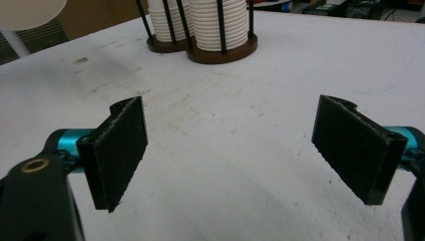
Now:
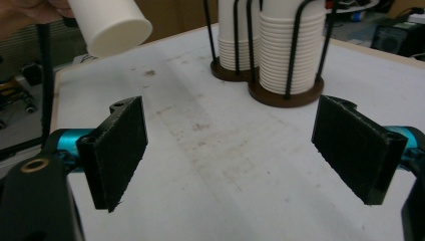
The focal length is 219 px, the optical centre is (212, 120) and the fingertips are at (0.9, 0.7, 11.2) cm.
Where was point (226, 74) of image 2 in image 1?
[163, 46]
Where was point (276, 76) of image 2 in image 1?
[209, 36]
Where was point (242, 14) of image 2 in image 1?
out of view
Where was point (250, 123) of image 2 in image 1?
[191, 80]
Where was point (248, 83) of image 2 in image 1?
[186, 51]
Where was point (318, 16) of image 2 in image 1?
out of view
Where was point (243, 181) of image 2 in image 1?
[188, 127]
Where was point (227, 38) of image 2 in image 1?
[156, 7]
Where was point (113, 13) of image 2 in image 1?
out of view
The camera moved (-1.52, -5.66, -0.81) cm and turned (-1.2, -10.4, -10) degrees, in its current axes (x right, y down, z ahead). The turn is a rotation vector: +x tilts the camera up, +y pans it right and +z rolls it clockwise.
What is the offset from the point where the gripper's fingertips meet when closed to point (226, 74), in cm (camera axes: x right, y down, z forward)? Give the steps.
In image 1: (163, 46)
Lens distortion: small
Corrected for the turn = (163, 46) rotated by (1.2, 10.4, 10) degrees = (217, 38)
Shift in y = 38 - 74 = -36 px
Pixels from centre = 38 - 120 = -82 px
Depth = (focal length × move down - pixels from centre × move ahead) / shift = (219 × (-5.66) - (-82) × (-0.81)) / (-36) = (-1239.54 - 66.42) / (-36) = -1305.96 / (-36) = 36.3 cm
Right of the camera = (x - centre x) × depth / focal length = (226 - 212) × 36.3 / 219 = 2.3 cm
Down from the camera = (y - centre y) × depth / focal length = (74 - 120) × 36.3 / 219 = -7.6 cm
From the fingertips = (right, down, depth) - fingertips = (2.3, -7.6, 36.3) - (0.9, 0.7, 11.2) = (1.4, -8.3, 25.1) cm
Would the fingertips close on that exact spot? no
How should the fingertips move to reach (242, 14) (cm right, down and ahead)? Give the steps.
In image 1: out of view, so can't triangulate
Depth by eye ≈ 30.9 cm
Right of the camera = (x - centre x) × depth / focal length = (242 - 212) × 30.9 / 219 = 4.2 cm
Down from the camera = (y - centre y) × depth / focal length = (14 - 120) × 30.9 / 219 = -15.0 cm
From the fingertips = (right, down, depth) - fingertips = (4.2, -15.0, 30.9) - (0.9, 0.7, 11.2) = (3.3, -15.7, 19.7) cm
Would the fingertips close on that exact spot? no
